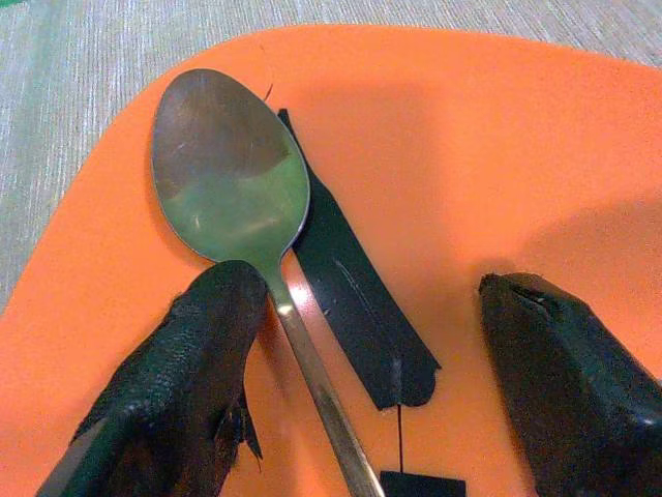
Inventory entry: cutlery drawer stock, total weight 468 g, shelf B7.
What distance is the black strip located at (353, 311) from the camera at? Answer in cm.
Approx. 10.3 cm
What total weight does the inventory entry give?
468 g
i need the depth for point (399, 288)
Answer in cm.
Approx. 10.6 cm
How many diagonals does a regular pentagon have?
A regular pentagon has five diagonals.
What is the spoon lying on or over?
It is over a smooth orange surface with a curved edge, which sits on a pale, woven-looking cloth.
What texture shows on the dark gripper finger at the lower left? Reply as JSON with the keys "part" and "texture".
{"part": "left gripper finger", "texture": "fine bumps or ridges"}
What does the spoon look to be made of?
Shiny metal
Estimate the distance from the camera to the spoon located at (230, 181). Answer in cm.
Approx. 11.2 cm
